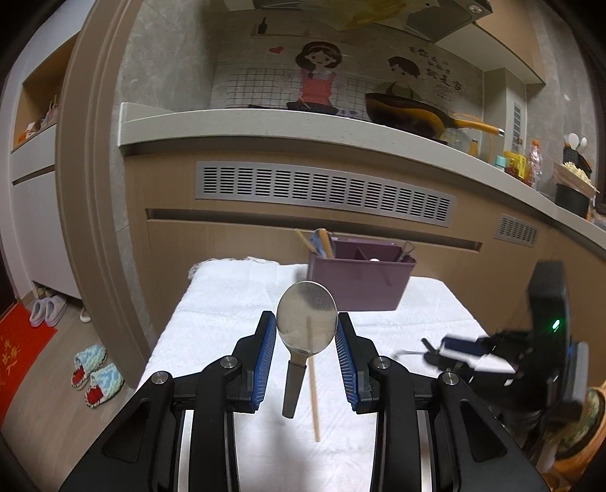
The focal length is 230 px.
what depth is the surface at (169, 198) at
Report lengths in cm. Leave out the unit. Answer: 44.6
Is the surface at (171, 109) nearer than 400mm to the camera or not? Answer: no
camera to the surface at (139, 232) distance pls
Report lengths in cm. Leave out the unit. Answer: 47.3
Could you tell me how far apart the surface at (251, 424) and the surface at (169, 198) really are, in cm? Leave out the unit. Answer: 46.3
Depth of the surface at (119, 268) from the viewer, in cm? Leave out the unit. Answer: 42.9
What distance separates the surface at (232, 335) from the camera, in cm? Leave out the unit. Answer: 31.9
